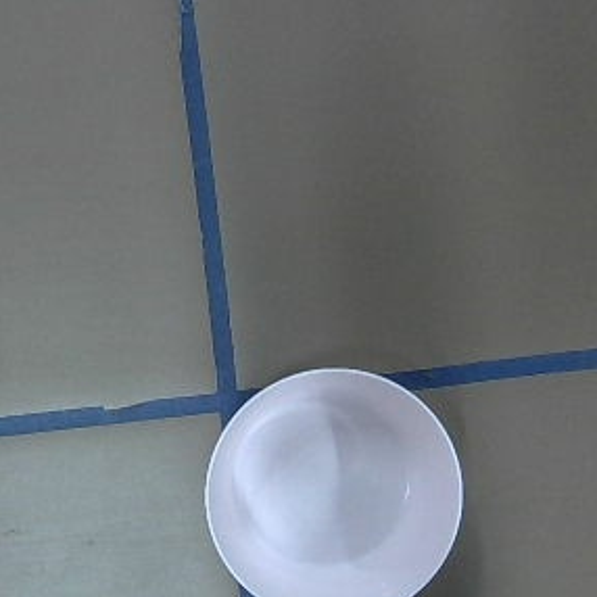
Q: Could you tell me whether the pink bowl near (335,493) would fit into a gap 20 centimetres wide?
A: Yes.
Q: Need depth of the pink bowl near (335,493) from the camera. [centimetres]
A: I'd estimate 49.2 centimetres.
